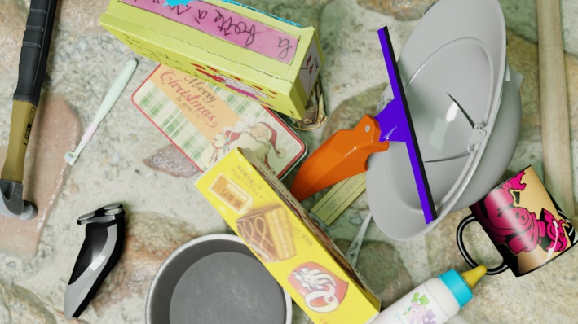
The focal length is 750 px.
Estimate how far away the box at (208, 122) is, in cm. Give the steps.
Endpoints: (134, 90), (296, 165)
Actual span ≈ 21.5 cm
Span in the image = √((296 - 134)² + (165 - 90)²) = 179 px
Depth = focal length · actual span / span in the image = 750 · 21.5 / 179 = 90.1 cm
